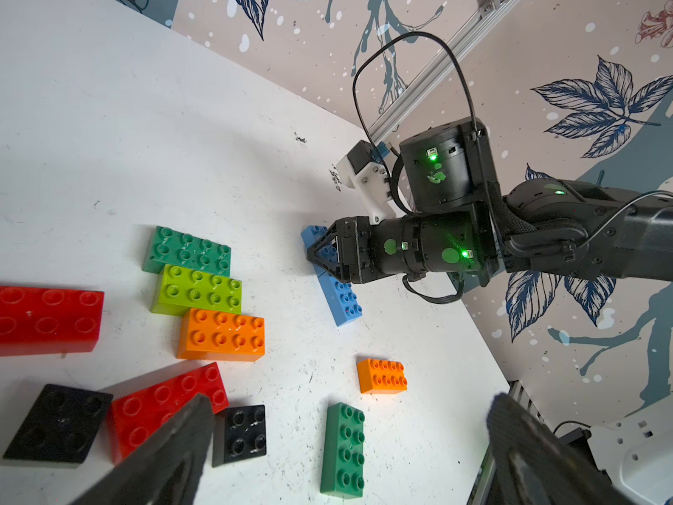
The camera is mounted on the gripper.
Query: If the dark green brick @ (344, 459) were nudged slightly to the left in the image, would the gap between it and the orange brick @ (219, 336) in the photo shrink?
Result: yes
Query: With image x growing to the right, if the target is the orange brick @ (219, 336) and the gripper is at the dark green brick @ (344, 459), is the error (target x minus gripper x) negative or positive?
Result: negative
